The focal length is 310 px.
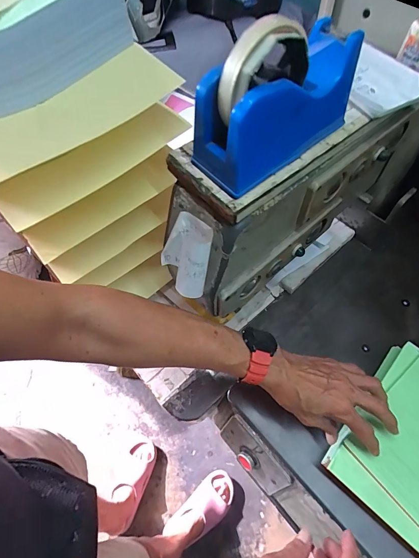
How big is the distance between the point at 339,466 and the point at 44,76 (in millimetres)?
532

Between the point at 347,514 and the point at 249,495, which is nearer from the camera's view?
the point at 347,514

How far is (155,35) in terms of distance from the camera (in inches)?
30.38

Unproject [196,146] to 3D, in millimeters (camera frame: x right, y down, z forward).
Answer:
(-12, -128, 295)

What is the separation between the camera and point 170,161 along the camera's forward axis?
312mm

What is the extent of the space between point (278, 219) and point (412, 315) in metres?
0.357

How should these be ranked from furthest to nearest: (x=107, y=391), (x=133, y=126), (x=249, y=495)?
(x=107, y=391) > (x=249, y=495) > (x=133, y=126)

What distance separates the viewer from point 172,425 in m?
1.272

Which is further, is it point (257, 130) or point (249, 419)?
point (249, 419)

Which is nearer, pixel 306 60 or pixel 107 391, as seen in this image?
pixel 306 60

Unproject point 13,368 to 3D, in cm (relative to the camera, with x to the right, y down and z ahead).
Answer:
(-88.8, 40.6, 140.2)

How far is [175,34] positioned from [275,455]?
926 millimetres

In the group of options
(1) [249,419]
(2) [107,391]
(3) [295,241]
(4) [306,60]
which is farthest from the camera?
(2) [107,391]

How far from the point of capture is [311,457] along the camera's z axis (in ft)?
1.425

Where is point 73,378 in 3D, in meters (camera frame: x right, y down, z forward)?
(-0.606, 0.441, 1.374)

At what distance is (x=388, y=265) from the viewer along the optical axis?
57.7 cm

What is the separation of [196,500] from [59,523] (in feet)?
2.927

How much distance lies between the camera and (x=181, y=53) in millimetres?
805

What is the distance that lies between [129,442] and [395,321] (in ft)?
3.670

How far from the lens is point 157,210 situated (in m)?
0.413

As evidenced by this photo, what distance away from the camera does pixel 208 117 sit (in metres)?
0.269

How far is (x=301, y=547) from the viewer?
323mm

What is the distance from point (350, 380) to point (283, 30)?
13.81 inches
